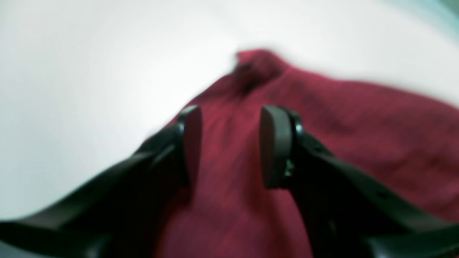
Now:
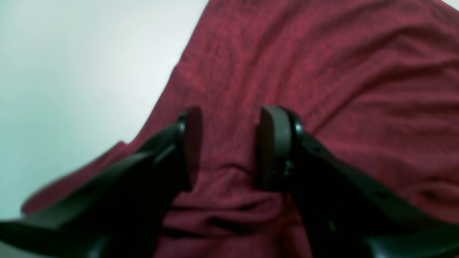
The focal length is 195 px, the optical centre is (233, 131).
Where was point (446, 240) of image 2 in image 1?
on the gripper
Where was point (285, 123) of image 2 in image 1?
on the gripper
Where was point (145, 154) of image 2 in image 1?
on the gripper
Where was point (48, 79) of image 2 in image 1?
out of view
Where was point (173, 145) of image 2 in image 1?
on the gripper
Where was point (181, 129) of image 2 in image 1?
on the gripper
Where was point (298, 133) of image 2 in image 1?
on the gripper
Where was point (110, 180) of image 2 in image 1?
on the gripper
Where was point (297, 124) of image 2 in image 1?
on the gripper
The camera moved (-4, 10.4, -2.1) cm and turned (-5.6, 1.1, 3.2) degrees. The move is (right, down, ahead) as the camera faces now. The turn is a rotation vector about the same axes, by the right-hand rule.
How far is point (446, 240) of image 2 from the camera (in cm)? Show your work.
In image 1: it moves with the camera, so can't triangulate
Depth by eye: about 4.2 cm
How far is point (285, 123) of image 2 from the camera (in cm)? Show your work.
In image 1: it moves with the camera, so can't triangulate
Depth by eye: about 8.9 cm
